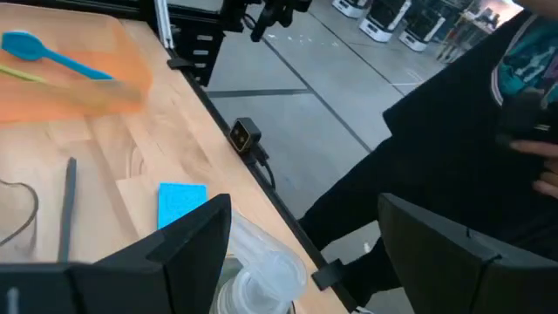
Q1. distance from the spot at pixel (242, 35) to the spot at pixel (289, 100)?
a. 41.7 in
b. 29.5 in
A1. a. 41.7 in

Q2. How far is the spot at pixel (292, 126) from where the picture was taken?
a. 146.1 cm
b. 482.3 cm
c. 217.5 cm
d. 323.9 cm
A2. c. 217.5 cm

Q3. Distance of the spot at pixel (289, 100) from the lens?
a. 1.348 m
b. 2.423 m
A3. b. 2.423 m

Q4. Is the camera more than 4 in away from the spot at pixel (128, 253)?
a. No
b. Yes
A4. a. No

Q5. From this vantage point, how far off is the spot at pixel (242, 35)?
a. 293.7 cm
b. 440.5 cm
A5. a. 293.7 cm

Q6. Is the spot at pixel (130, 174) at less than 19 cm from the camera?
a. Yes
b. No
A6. b. No

